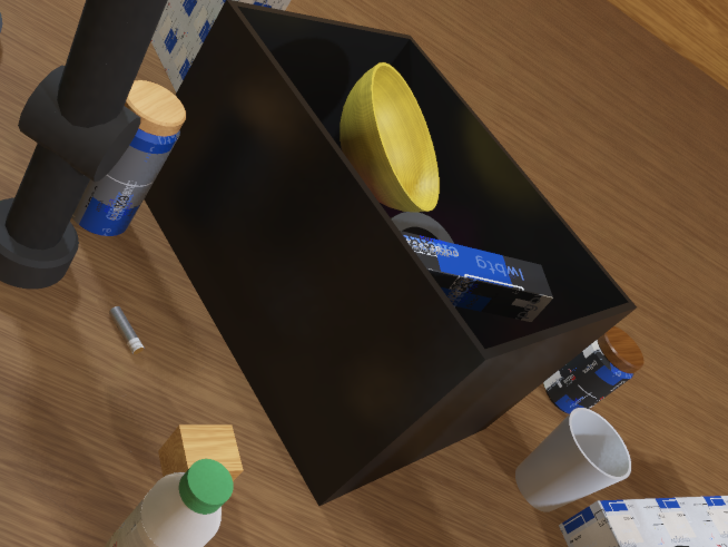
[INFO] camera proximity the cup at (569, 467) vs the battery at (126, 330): The battery
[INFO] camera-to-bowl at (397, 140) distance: 31 inches
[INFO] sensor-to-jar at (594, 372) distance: 36 inches
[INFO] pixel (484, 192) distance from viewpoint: 32 inches
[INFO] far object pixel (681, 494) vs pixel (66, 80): Pixel (681, 494)
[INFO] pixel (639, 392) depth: 43 inches
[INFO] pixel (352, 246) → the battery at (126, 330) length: 8 inches
